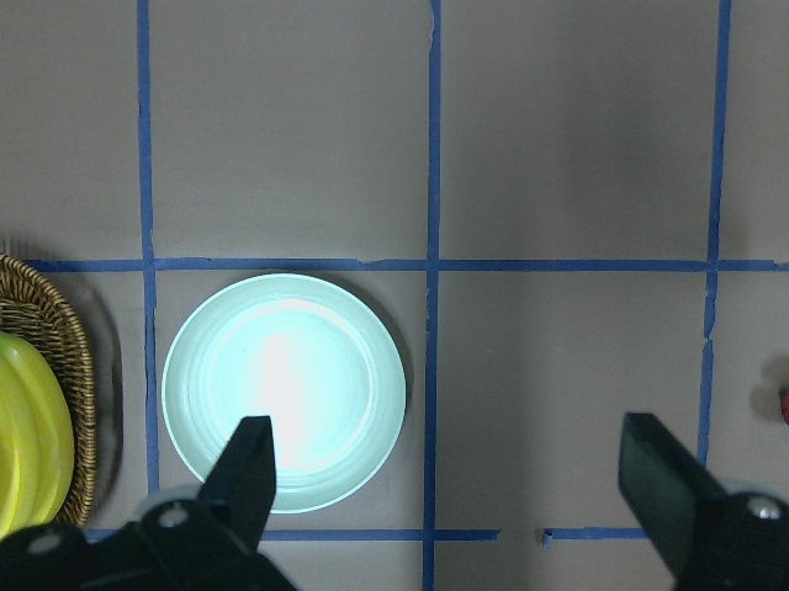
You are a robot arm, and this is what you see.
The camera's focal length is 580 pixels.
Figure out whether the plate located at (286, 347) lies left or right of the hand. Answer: left
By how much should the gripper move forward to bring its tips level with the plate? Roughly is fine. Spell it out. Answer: three hundred thirteen millimetres
